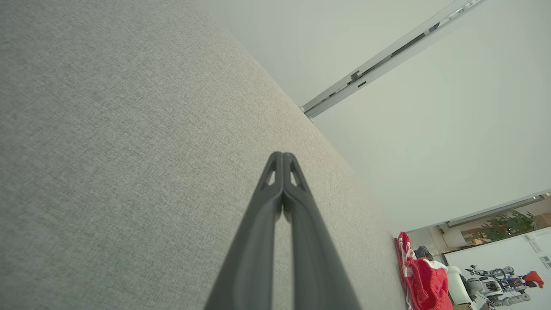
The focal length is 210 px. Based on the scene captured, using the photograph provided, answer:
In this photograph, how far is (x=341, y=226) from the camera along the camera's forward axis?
36.0 centimetres

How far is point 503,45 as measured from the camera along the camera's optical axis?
2.178ft

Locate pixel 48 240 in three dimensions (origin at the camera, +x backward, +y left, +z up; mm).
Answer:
(-117, 137, -57)

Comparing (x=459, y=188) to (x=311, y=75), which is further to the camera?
(x=459, y=188)

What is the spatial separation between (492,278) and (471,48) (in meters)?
3.570

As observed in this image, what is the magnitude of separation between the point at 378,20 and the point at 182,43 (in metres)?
0.673

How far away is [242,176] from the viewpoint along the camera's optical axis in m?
0.244

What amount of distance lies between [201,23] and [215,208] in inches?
11.98

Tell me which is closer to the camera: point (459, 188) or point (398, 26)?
point (398, 26)

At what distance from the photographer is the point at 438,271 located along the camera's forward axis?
466 mm

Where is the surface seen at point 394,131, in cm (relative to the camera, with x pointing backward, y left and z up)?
(-92.4, -52.5, 7.0)

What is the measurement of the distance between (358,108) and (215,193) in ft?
2.676

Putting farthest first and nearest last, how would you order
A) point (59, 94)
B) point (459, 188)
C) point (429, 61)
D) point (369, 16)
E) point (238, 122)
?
point (459, 188)
point (429, 61)
point (369, 16)
point (238, 122)
point (59, 94)

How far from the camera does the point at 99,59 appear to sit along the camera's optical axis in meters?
0.181

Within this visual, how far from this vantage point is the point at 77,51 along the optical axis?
17.0 cm

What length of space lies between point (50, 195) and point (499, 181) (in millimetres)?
1524

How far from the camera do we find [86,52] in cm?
17.5

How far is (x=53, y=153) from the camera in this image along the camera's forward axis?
13.3cm

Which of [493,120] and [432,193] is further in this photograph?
[432,193]

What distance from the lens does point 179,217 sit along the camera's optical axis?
17.6 centimetres

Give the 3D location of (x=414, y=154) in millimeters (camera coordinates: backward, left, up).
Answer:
(-978, -654, -35)

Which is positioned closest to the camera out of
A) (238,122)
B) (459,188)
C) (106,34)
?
(106,34)

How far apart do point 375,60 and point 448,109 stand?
1.238 feet
